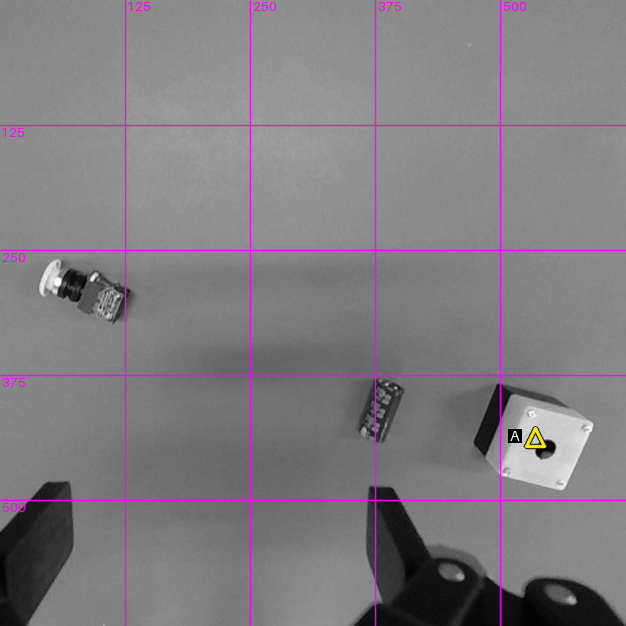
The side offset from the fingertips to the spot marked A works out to 28.6 centimeters to the right.
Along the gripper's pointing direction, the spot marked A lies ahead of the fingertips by 31.5 centimeters.
